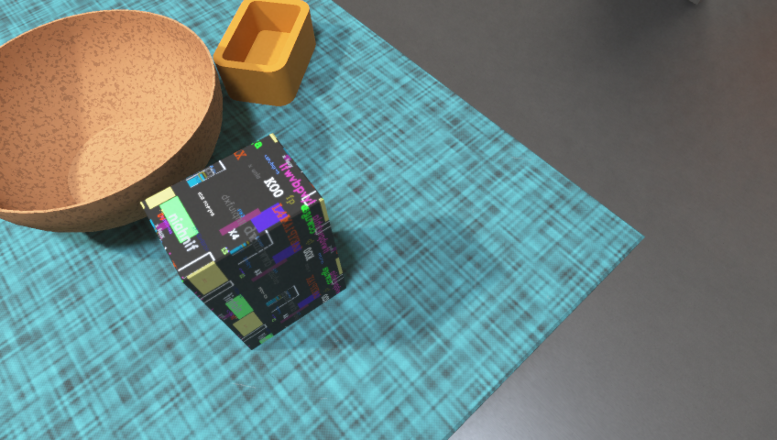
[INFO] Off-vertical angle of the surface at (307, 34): 0°
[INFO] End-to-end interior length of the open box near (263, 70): 7.2 cm
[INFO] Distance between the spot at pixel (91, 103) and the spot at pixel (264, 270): 24.6 cm
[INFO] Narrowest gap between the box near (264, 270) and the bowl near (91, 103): 4.3 cm
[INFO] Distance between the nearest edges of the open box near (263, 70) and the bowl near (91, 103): 1.6 cm
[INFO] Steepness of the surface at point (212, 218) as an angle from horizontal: 0°
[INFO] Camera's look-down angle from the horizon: 60°
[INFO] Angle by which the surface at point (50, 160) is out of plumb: 50°
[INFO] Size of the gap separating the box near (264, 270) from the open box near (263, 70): 12.4 cm
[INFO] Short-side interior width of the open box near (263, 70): 4.5 cm
